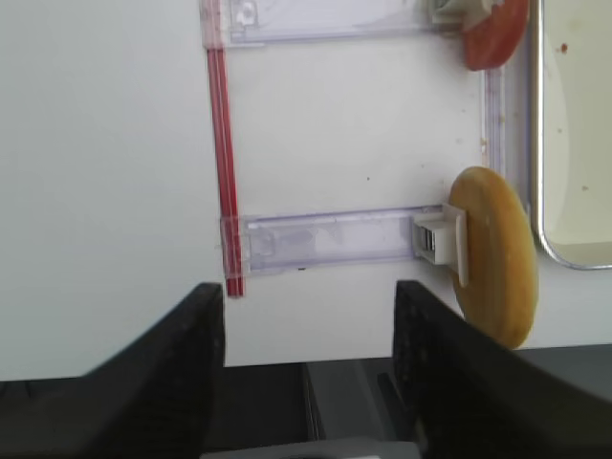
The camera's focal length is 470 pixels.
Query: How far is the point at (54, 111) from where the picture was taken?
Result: About 11.2 in.
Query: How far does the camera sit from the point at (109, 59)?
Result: About 11.1 in.
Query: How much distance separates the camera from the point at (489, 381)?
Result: About 2.8 in.
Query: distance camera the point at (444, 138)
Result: About 11.5 in.
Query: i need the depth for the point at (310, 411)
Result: About 13.3 in.
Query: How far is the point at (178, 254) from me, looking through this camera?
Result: About 11.7 in.
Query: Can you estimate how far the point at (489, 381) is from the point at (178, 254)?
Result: About 9.8 in.
